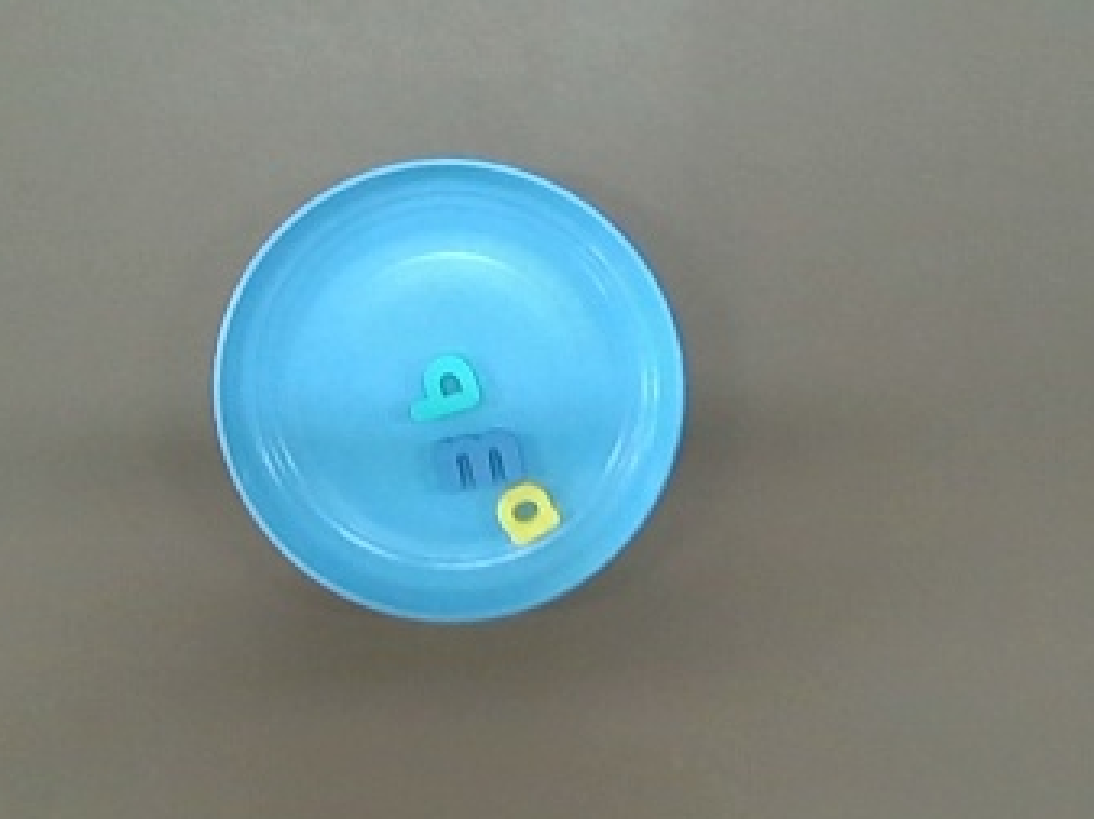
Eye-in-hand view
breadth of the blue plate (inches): 8
